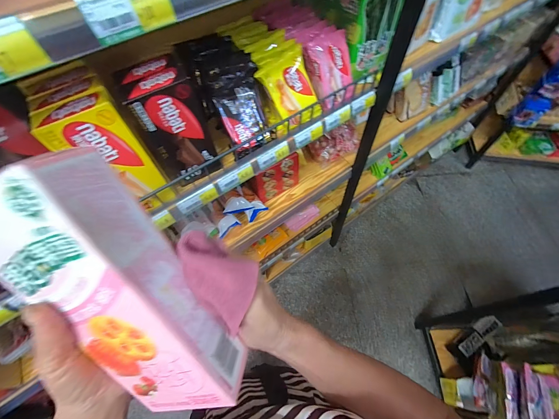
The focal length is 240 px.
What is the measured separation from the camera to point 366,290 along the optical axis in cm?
130.7

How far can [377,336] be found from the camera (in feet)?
3.90

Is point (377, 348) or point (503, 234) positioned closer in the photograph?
point (377, 348)

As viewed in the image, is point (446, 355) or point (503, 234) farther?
point (503, 234)

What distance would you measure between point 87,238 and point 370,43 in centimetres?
65.5

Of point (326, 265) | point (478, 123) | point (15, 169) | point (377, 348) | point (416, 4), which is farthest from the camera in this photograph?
point (478, 123)

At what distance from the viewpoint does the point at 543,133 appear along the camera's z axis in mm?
1532

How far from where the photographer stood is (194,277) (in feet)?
0.65

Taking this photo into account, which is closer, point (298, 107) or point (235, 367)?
point (235, 367)

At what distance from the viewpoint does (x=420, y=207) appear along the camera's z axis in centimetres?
153.8

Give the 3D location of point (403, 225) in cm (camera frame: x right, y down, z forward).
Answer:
(76.2, 10.0, 149.0)

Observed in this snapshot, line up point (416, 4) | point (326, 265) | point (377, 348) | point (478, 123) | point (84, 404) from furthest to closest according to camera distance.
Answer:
point (478, 123) → point (326, 265) → point (377, 348) → point (416, 4) → point (84, 404)

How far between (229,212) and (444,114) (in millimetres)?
1383

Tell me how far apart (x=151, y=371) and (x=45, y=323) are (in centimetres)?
8.5

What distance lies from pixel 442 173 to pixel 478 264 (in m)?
0.65

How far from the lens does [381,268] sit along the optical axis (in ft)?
4.47

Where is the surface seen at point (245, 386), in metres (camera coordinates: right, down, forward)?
(-0.054, 0.286, 0.393)

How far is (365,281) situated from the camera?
1.34m

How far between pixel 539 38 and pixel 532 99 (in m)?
0.28

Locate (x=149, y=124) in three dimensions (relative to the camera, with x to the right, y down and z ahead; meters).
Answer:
(-0.186, -0.122, 0.347)

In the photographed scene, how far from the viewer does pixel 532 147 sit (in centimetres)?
158.9

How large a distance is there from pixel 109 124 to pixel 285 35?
0.43m

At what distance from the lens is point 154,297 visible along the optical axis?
171mm
